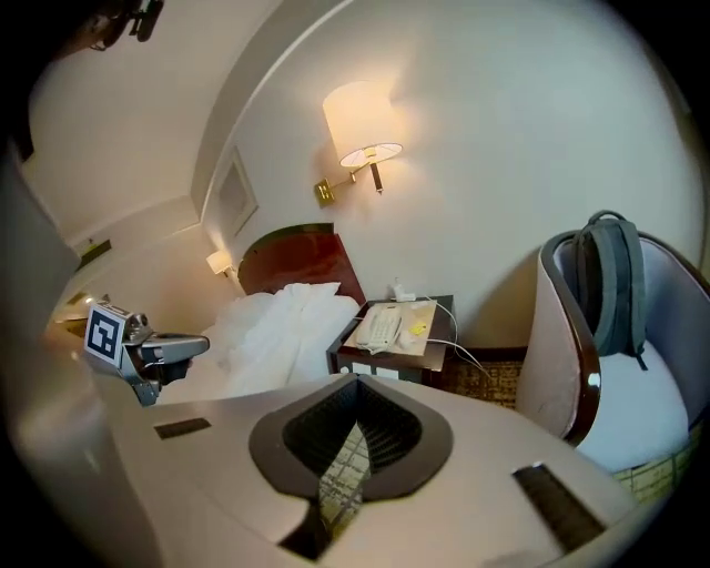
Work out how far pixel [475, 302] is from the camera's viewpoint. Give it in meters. 0.733 m.
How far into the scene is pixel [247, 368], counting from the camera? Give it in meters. 0.576 m.
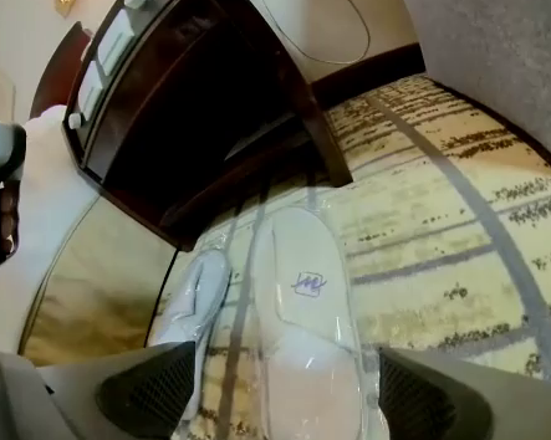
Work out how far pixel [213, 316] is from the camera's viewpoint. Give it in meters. 0.263 m.
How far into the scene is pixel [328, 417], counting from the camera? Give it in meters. 0.108 m.
